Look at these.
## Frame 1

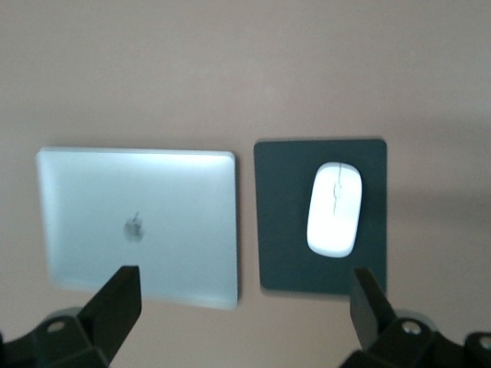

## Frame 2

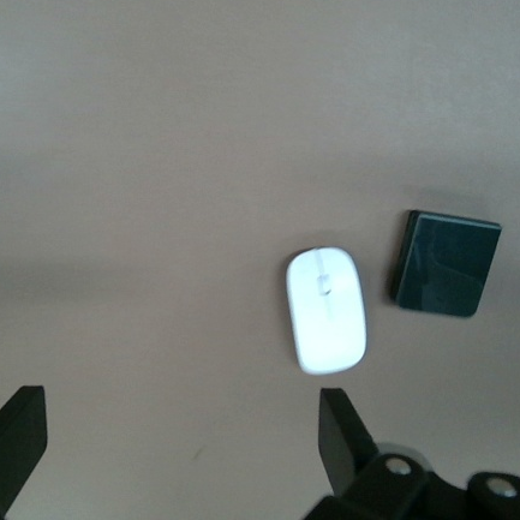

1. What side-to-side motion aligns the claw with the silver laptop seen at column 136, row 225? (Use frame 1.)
Left 6.9in.
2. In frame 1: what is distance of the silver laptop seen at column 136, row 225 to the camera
Approximately 19.8in.
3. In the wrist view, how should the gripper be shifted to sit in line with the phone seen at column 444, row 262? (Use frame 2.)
Right 7.9in, then up 0.9in.
